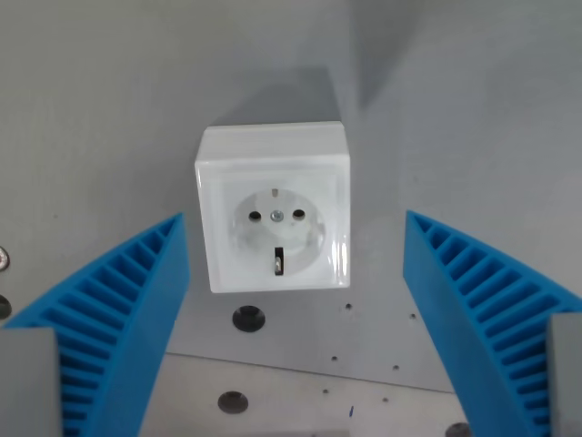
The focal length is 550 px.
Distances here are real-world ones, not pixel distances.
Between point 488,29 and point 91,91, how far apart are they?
175 mm

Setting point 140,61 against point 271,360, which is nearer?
point 140,61

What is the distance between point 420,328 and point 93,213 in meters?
0.183

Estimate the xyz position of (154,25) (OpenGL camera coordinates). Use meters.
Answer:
(-0.059, 0.084, -0.234)

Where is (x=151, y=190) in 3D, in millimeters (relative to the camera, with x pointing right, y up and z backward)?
(-69, 16, -267)

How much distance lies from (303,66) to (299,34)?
0.044 ft

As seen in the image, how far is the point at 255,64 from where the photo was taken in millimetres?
241

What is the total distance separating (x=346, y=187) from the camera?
0.218m

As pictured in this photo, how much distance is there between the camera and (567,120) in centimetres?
25.5

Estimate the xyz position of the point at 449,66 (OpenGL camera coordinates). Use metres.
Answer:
(0.068, 0.069, -0.243)

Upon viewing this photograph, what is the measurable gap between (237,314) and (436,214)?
0.118 m

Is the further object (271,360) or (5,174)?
(271,360)

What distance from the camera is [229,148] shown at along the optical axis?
22.5cm

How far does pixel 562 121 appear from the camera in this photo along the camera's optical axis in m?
0.255

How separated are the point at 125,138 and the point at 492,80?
0.551 feet

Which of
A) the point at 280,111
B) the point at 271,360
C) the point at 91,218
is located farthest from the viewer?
the point at 271,360

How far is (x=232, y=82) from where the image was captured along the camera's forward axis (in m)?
0.245

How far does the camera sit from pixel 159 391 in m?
0.325

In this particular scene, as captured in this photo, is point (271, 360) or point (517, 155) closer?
point (517, 155)

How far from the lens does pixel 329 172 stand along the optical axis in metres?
0.213

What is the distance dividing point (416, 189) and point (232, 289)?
0.102m

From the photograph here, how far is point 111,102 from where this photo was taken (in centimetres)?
24.8

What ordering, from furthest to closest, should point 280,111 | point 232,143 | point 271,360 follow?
point 271,360 → point 280,111 → point 232,143
